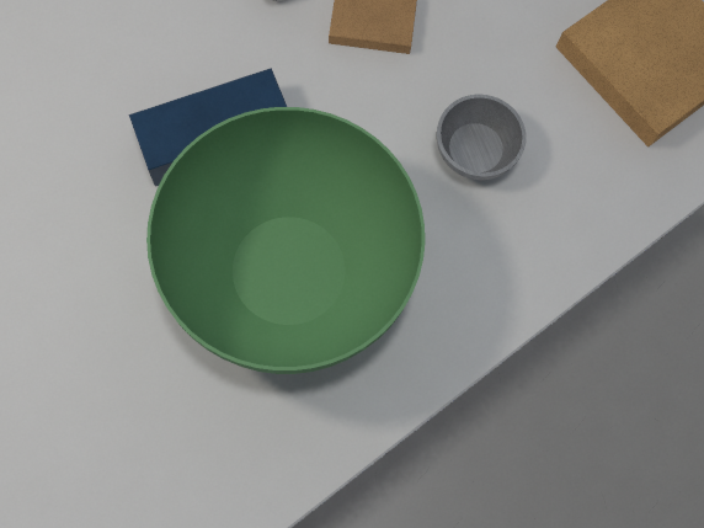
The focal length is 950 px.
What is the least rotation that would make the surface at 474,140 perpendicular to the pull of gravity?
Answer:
about 0°
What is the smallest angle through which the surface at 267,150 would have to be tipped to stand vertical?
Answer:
about 27°
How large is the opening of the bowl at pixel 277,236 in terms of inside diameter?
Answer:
about 23.4 cm
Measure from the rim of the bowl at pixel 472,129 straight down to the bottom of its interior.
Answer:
about 3.2 cm
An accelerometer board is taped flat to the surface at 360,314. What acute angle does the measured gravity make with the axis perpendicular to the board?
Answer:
about 48°
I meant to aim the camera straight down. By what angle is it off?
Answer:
about 17°
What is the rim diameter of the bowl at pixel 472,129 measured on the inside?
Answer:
about 8.1 cm
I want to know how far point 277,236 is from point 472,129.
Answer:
about 22.9 cm
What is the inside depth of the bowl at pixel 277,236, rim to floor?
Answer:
about 11.2 cm
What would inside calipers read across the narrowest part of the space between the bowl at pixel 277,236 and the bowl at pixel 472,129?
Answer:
about 7.8 cm
